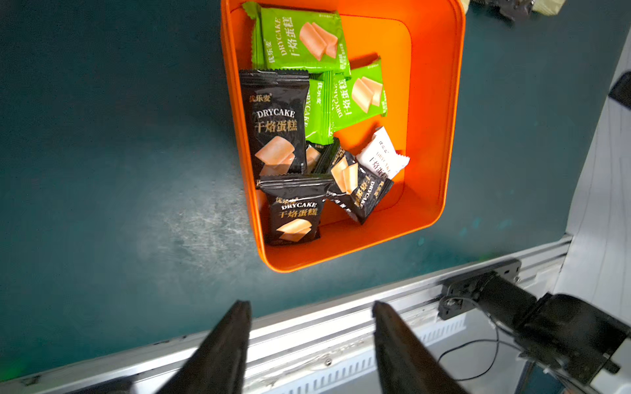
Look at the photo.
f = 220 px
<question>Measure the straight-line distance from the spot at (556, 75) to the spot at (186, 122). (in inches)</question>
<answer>about 19.1 inches</answer>
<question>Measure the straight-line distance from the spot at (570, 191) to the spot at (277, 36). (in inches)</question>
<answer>about 23.0 inches</answer>
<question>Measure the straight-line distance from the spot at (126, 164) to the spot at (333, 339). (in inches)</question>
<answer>about 11.0 inches</answer>
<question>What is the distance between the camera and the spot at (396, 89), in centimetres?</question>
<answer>about 22.5 centimetres</answer>
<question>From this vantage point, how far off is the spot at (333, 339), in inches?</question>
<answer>about 11.0 inches</answer>
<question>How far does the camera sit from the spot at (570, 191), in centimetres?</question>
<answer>about 41.7 centimetres</answer>
